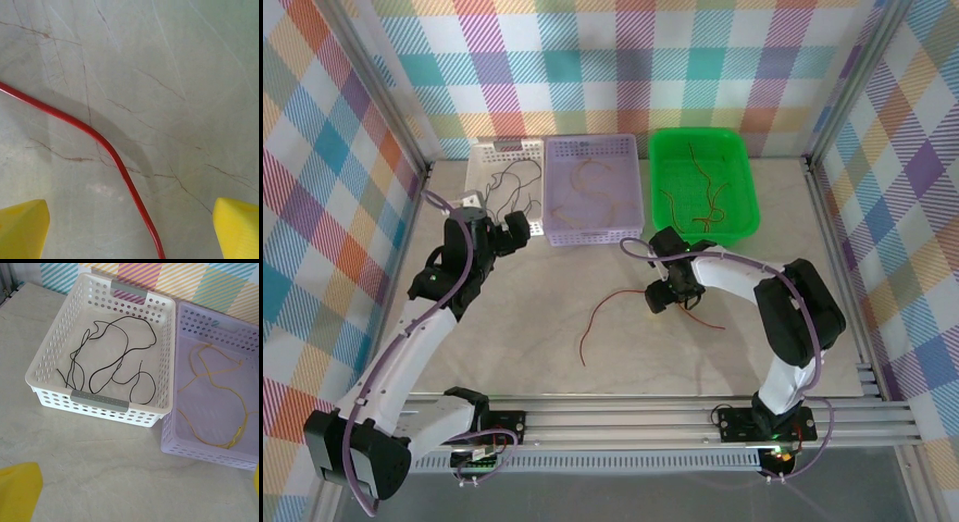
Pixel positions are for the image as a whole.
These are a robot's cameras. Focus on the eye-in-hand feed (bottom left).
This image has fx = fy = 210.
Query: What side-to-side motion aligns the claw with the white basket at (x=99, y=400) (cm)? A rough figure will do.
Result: 6 cm to the left to line up with the white basket at (x=99, y=400).
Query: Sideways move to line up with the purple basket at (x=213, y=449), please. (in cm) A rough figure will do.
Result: It's 9 cm to the right.
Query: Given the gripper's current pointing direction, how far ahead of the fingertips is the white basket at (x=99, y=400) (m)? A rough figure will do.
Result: Estimated 0.19 m.
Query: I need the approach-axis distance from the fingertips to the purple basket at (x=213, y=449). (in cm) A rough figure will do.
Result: 16 cm.
